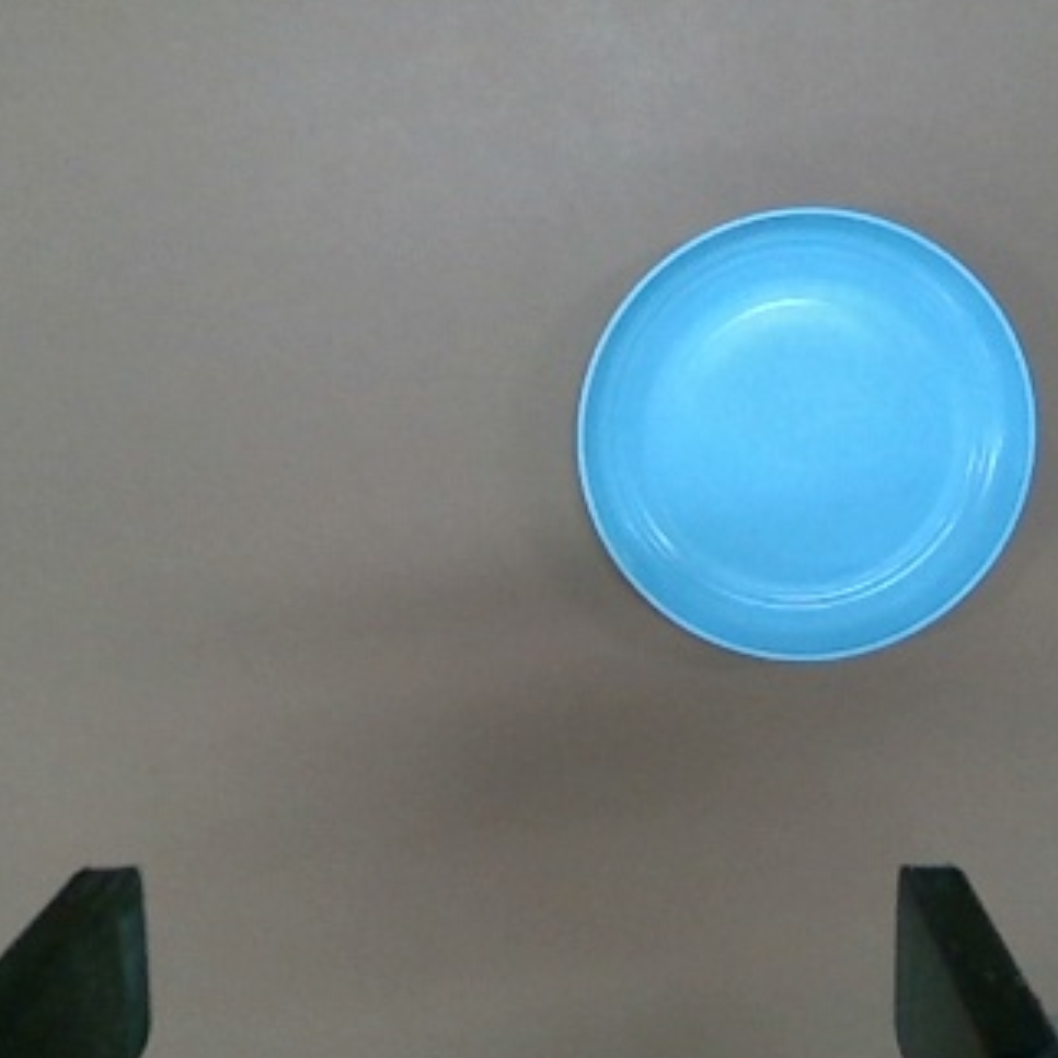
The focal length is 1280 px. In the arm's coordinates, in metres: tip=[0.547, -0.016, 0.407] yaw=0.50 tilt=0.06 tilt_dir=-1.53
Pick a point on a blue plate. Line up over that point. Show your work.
Blue plate: pixel (809, 382)
Spot straight below the gripper: (607, 423)
Gap right in the picture ≈ 0.089 m
Gap up in the picture ≈ 0.015 m
Picture right, in the arm's axes = (cos(yaw), sin(yaw)) = (cos(0.50), sin(0.50)) = (0.878, 0.479)
Picture up, in the arm's axes = (-sin(yaw), cos(yaw)) = (-0.479, 0.878)
Move = gap right · picture right + gap up · picture up = 0.089 · (0.878, 0.479) + 0.015 · (-0.479, 0.878) = (0.071, 0.056) m
Goal = tip + move = (0.547, -0.016) + (0.071, 0.056) = (0.618, 0.040) m
Distance to move = √(0.071² + 0.056²) = 0.090 m
Already lined up (within 0.02 m)? 0.090 ≥ 0.02, so no
